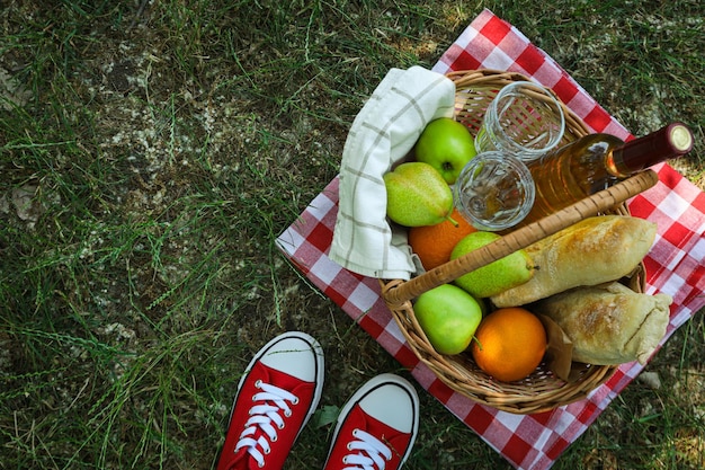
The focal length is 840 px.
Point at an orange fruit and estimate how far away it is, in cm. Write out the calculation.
Location: (509, 344)
Opposite edges: (483, 370), (536, 317)
Span in the image = sqrt((536 - 483)**2 + (370 - 317)**2) = 75 px
True span ~ 7.6 cm
Depth = focal length * true span / span in the image = 840 * 7.6 / 75 = 85.1 cm
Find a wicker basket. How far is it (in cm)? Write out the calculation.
Location: (462, 364)
Opposite edges: (496, 405), (523, 77)
Span in the image = sqrt((523 - 496)**2 + (405 - 77)**2) = 329 px
True span ~ 33.3 cm
Depth = focal length * true span / span in the image = 840 * 33.3 / 329 = 85.0 cm
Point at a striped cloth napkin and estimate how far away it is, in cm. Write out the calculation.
Location: (376, 159)
Opposite edges: (356, 272), (412, 67)
Span in the image = sqrt((412 - 356)**2 + (272 - 67)**2) = 213 px
True span ~ 21.5 cm
Depth = focal length * true span / span in the image = 840 * 21.5 / 213 = 84.8 cm
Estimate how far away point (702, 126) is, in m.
1.100
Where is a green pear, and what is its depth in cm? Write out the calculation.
Location: (492, 271)
Opposite edges: (451, 256), (531, 277)
Span in the image = sqrt((531 - 451)**2 + (277 - 256)**2) = 83 px
True span ~ 8.4 cm
Depth = focal length * true span / span in the image = 840 * 8.4 / 83 = 85.0 cm
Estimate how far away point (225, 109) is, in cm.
107.6
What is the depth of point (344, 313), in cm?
104.9
